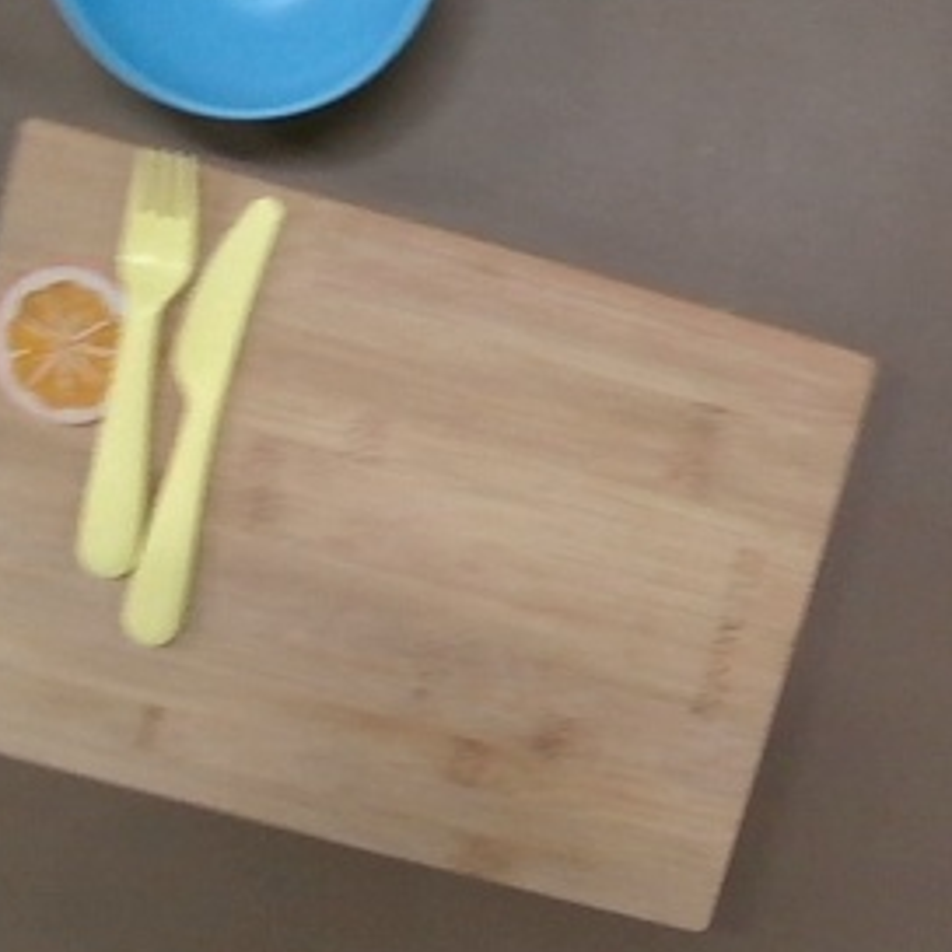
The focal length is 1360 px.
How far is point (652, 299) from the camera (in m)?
0.509
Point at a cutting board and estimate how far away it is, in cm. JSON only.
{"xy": [379, 516], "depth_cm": 51.4}
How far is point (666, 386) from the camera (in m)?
0.512
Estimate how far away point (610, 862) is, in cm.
53.3
